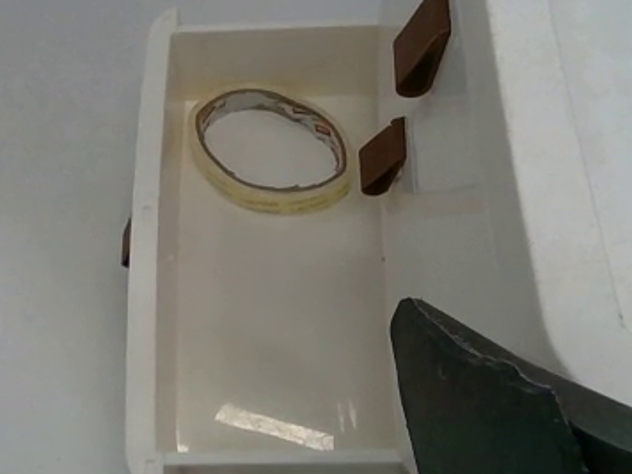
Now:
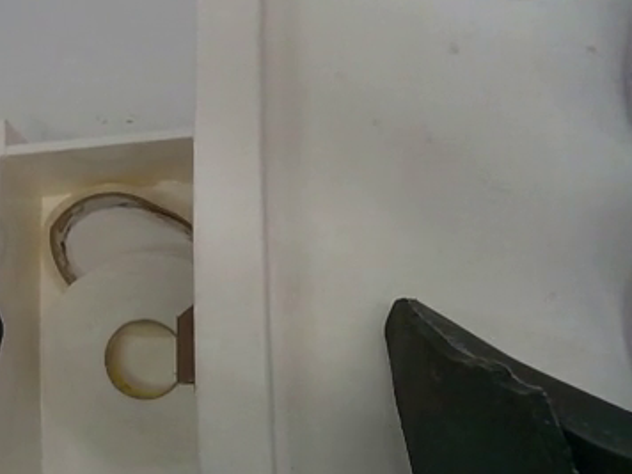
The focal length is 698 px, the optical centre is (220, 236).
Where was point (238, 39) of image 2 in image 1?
out of view
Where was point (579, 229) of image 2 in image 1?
out of view
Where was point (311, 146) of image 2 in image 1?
out of view
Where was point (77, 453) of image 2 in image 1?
[207, 315]
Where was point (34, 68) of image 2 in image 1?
[182, 4]
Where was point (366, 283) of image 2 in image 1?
out of view
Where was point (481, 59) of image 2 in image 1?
out of view
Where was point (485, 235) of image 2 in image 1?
out of view
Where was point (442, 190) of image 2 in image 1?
out of view
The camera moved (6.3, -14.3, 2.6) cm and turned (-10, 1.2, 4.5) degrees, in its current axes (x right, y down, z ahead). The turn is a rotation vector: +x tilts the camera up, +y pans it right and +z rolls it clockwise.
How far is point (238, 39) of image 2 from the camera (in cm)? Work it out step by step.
In image 1: out of view, so can't triangulate
Estimated depth ~ 15.9 cm
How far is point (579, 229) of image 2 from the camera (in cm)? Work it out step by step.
In image 1: out of view, so can't triangulate
Estimated depth ~ 15.4 cm
